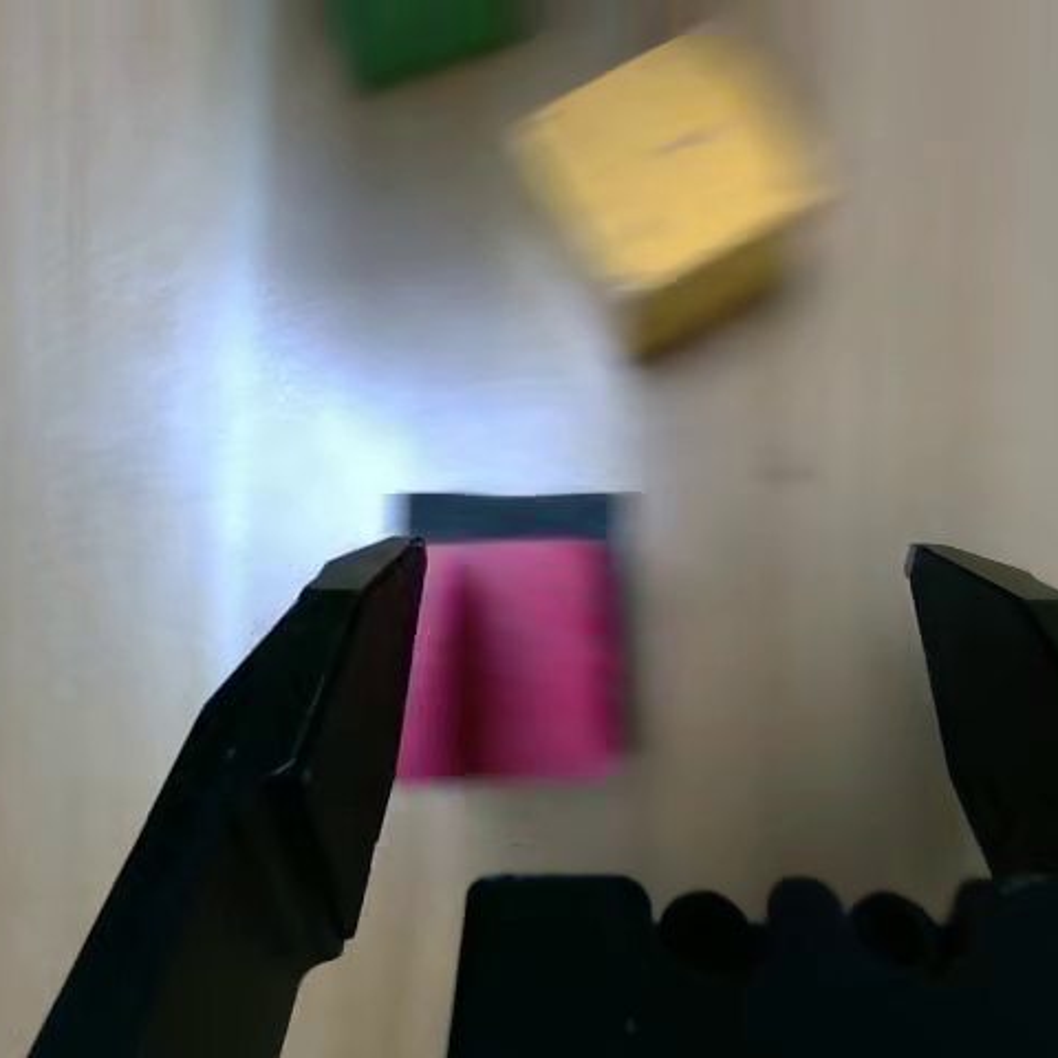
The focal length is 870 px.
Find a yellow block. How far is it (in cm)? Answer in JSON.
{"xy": [673, 170], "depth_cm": 15.8}
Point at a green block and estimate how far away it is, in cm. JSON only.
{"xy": [393, 42], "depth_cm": 19.2}
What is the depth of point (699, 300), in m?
0.18
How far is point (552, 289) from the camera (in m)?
0.19
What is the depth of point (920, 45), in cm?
20.1
